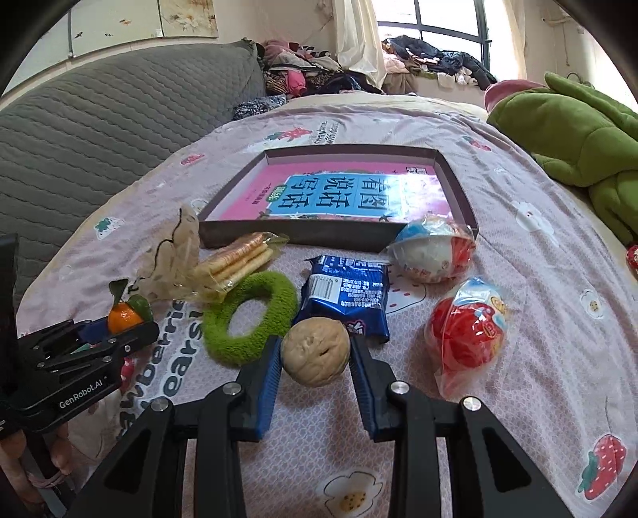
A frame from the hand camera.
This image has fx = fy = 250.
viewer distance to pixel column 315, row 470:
10 cm
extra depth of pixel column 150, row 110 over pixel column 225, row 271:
42 cm
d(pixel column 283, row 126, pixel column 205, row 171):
30 cm
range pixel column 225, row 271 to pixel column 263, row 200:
17 cm
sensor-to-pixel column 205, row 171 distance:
43 cm
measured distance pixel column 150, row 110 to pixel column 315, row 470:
108 cm
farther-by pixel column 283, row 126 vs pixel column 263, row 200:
28 cm
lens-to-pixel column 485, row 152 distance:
37 cm
